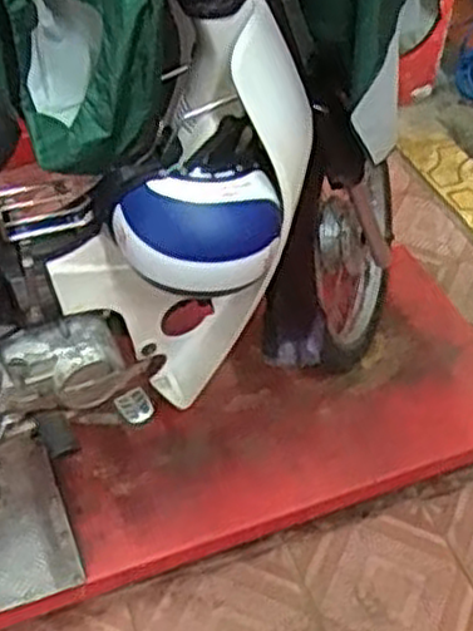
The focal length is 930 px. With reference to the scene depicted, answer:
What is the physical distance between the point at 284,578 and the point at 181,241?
0.73m

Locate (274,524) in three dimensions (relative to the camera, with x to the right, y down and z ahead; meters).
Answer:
(0.070, 0.383, 1.745)

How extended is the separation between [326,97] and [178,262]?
14.82 inches

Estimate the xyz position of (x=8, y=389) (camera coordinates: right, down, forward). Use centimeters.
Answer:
(-36.1, 11.6, 150.3)

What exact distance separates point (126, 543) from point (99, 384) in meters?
0.31

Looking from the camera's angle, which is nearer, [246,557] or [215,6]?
[215,6]

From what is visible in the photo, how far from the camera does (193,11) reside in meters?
1.28

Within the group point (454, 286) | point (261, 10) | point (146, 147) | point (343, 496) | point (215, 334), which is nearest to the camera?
point (261, 10)

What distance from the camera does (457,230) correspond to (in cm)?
244.4

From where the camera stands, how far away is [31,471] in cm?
178.7

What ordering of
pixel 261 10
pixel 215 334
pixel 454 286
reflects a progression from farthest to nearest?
pixel 454 286 → pixel 215 334 → pixel 261 10

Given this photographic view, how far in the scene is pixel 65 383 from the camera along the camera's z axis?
1.52m

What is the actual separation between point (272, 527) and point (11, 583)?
465 millimetres

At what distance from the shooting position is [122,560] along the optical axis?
164.6cm

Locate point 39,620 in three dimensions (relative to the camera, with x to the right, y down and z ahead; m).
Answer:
(-0.340, 0.525, 1.674)

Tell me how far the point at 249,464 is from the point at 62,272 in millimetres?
550

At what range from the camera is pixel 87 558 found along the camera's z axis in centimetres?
162.1

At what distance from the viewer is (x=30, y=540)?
1.70m

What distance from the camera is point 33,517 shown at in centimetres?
173.9

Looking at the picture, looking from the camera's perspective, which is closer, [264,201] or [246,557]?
[264,201]

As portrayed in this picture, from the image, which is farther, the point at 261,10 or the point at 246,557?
the point at 246,557

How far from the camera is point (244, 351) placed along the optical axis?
1.86 metres

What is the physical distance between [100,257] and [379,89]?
0.53m
